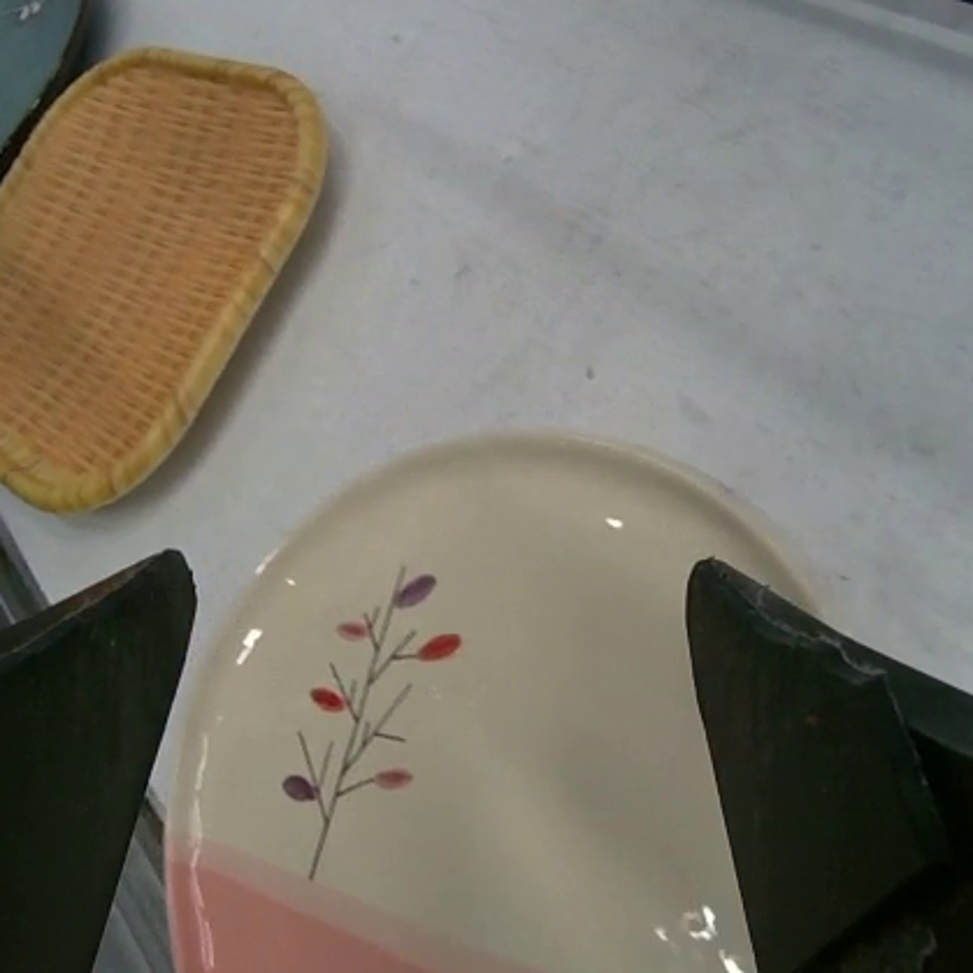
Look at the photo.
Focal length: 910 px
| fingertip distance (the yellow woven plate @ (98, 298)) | 314 mm |
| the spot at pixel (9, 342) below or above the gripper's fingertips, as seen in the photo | above |
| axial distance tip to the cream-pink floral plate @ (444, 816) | 5 mm |
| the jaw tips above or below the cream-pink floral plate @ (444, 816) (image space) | above |
